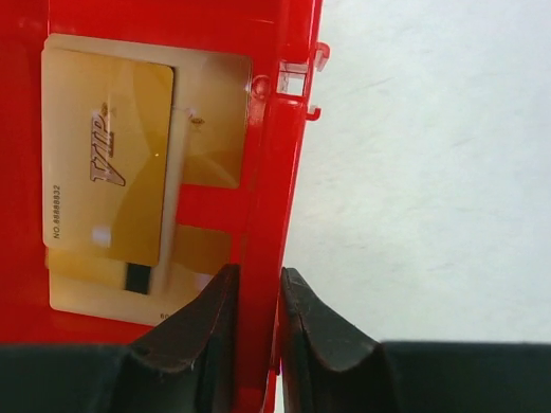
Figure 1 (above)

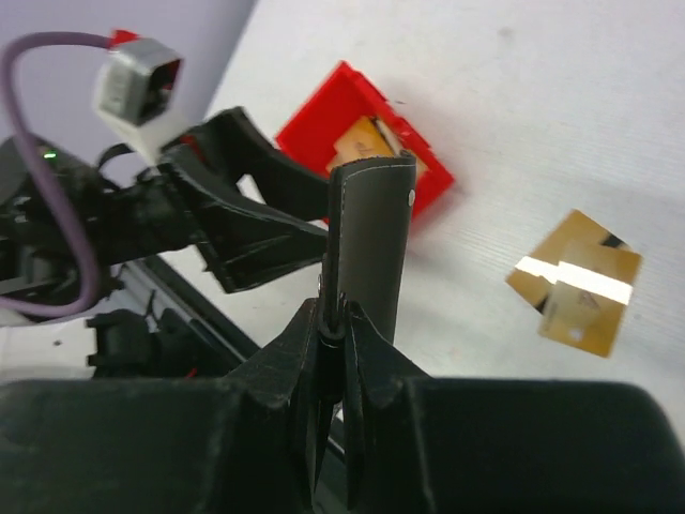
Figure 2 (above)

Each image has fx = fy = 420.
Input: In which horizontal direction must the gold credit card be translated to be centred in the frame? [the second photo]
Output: left
